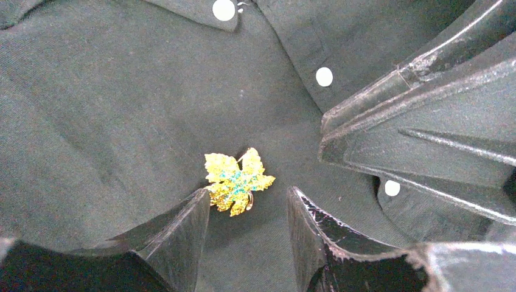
Can you tell me the distance from the gripper's fingers to the golden maple-leaf brooch (cm)? Format: JSON
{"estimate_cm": 1}
